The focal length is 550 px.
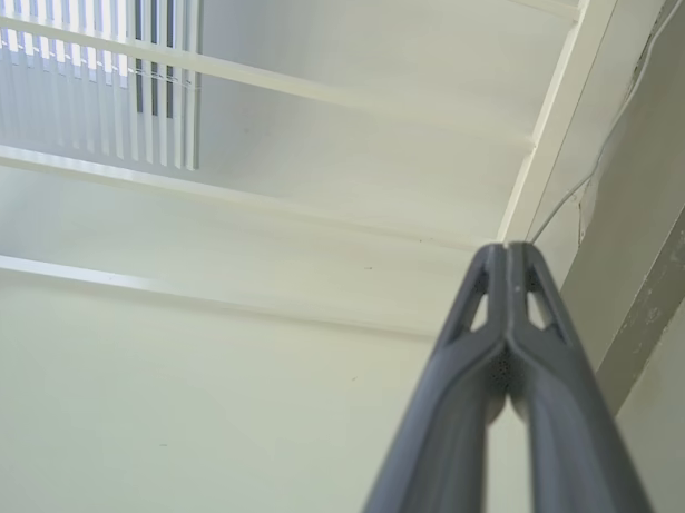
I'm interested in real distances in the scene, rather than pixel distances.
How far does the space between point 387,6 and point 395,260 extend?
453mm

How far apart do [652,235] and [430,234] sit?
33.5 centimetres

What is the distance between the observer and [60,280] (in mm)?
1019

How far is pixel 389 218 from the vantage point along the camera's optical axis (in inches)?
42.80

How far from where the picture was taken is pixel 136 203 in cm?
104.0

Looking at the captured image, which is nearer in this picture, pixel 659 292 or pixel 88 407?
pixel 659 292

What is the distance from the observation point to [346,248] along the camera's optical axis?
1.036 m

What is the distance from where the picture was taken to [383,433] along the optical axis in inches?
38.70

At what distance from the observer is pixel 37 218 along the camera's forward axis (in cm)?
103.4

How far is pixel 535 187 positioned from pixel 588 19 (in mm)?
251

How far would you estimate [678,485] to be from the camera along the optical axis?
655 millimetres

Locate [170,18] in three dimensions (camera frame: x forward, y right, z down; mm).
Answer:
(857, -249, -352)

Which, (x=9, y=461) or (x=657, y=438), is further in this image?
(x=9, y=461)

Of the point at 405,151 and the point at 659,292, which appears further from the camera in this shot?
the point at 405,151

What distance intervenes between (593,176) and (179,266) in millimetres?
745

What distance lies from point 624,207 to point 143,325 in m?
0.814

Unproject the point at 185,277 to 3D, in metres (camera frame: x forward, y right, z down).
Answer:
(1.023, -0.258, 0.035)

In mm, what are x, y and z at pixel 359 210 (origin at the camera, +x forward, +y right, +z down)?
(1086, 33, -88)

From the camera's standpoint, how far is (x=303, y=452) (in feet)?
3.212

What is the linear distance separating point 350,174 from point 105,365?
510 millimetres

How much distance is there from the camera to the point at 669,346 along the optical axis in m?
0.716
